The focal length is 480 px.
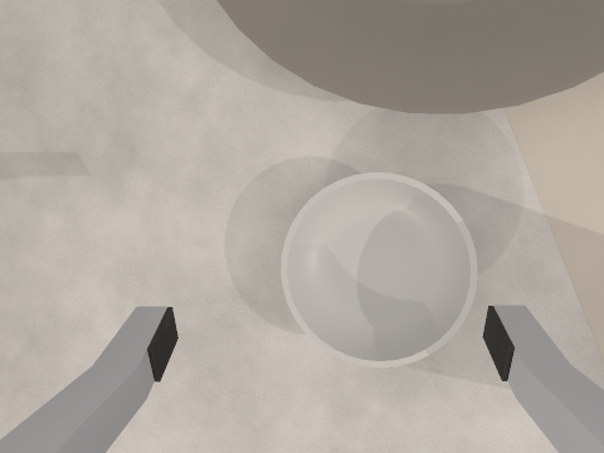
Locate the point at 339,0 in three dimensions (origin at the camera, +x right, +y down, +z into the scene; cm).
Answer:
(1.8, -10.8, 22.6)

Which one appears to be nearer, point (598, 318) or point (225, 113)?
point (598, 318)

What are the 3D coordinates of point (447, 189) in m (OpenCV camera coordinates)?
(0.070, -0.018, 0.225)

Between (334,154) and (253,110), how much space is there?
0.157ft

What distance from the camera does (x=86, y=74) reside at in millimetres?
266

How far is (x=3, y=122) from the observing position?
279 mm

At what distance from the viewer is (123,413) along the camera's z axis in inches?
3.97

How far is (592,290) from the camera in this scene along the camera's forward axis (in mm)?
212

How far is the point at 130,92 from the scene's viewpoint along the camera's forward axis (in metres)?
0.261

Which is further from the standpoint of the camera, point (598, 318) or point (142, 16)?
point (142, 16)

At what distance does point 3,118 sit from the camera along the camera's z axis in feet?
0.915

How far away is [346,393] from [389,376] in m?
0.023

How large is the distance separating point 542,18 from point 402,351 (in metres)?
0.161

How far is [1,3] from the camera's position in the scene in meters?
0.277

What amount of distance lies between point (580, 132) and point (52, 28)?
11.02 inches

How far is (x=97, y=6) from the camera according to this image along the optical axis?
26.3cm
